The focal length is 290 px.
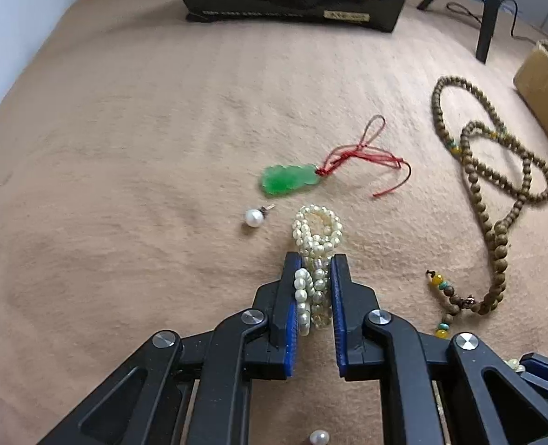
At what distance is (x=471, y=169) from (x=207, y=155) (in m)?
0.163

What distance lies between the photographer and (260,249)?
5.50 inches

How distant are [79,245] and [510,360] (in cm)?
24.8

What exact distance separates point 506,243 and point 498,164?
73 mm

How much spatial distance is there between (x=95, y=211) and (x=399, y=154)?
0.189m

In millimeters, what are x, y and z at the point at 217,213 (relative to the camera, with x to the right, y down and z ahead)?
(-30, -4, 148)

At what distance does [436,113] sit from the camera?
0.569ft

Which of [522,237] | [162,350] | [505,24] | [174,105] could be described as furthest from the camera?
[505,24]

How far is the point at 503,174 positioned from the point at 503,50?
261 millimetres

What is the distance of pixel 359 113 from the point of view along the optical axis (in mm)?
176

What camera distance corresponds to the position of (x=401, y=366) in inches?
2.30

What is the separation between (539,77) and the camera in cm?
15.3

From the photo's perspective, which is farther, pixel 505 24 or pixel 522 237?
pixel 505 24

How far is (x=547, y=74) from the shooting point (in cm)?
14.1

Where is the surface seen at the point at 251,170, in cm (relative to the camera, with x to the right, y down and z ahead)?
(-1.3, -2.9, 15.8)

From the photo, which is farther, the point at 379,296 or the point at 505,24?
the point at 505,24

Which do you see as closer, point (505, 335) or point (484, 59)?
point (505, 335)

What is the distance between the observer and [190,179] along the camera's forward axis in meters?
0.157

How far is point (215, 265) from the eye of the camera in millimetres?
137

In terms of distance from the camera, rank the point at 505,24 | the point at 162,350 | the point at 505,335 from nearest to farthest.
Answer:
the point at 162,350 < the point at 505,335 < the point at 505,24

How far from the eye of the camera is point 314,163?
0.160 metres

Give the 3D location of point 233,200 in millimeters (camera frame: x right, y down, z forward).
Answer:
(-22, -11, 151)

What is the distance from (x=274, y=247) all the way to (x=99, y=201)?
11.0 centimetres
